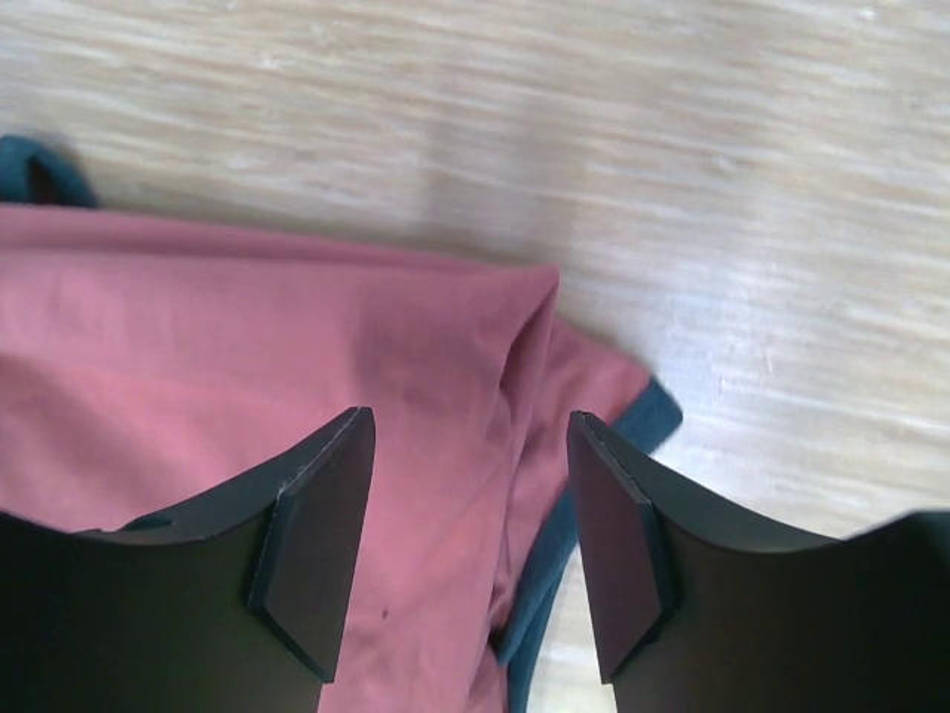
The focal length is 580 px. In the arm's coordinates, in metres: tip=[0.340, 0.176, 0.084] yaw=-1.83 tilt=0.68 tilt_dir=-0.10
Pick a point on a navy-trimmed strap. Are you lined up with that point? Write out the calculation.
Navy-trimmed strap: pixel (647, 422)
Going straight down, the gripper lands at: (487, 381)
Offset right in the image: about 0.054 m
Offset up in the image: about -0.013 m
Image right, in the arm's axes = (cos(yaw), sin(yaw)) = (cos(-1.83), sin(-1.83)) = (-0.256, -0.967)
Image up, in the arm's axes = (-sin(yaw), cos(yaw)) = (0.967, -0.256)
Move = offset right * image right + offset up * image up = 0.054 * (-0.256, -0.967) + (-0.013) * (0.967, -0.256) = (-0.026, -0.049) m
New position = tip + move = (0.340, 0.176) + (-0.026, -0.049) = (0.314, 0.127) m
Length of the move = sqrt((-0.026)^2 + (-0.049)^2) = 0.055 m
Lined up (within 0.02 m)? 0.055 >= 0.02, so no
